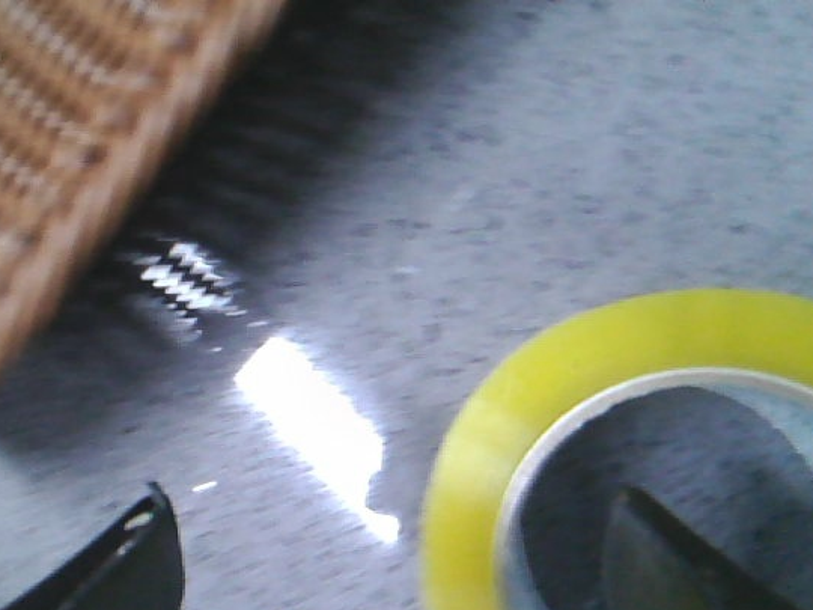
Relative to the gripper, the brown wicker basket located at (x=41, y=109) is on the left.
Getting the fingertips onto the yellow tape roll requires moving 7.8 centimeters to the right, 2.1 centimeters up and 3.9 centimeters forward.
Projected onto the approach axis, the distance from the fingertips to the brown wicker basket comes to 13.5 centimeters.
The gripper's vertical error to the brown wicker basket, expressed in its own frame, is 5.9 centimeters up.
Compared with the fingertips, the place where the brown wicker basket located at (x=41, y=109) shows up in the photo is higher.
